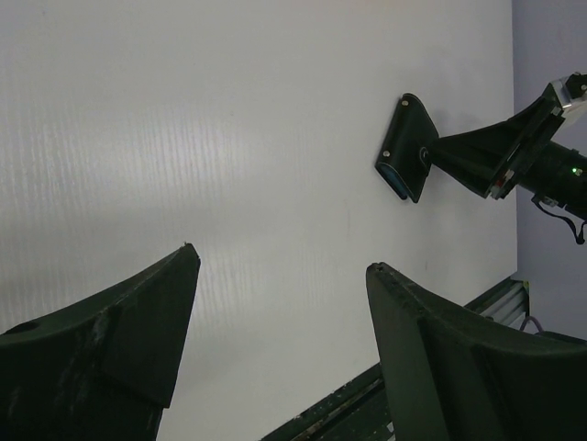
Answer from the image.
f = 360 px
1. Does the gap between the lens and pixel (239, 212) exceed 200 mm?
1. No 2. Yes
2.
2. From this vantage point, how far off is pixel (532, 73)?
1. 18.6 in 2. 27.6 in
2.
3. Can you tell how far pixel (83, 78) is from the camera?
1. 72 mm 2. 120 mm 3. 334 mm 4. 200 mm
4.
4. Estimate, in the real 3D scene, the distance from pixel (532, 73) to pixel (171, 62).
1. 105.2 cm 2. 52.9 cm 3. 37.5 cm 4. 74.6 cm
4.
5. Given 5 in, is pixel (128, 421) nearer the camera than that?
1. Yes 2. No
1.
